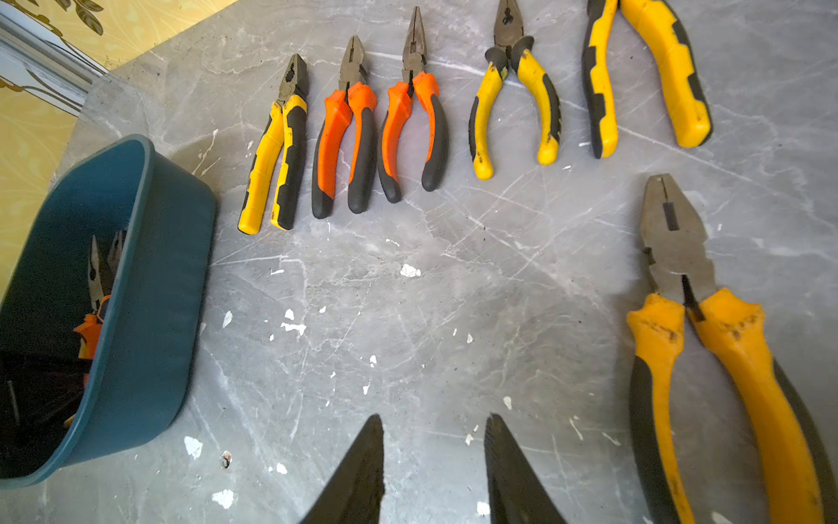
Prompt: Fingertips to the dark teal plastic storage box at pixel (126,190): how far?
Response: It measures 0.383 metres.

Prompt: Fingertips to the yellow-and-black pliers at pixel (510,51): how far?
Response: It measures 0.228 metres.

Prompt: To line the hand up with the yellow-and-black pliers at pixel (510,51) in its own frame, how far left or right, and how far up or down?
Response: Move 0.056 metres to the right and 0.120 metres up.

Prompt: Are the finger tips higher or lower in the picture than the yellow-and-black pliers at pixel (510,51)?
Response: In the picture, the finger tips appear lower than the yellow-and-black pliers at pixel (510,51).

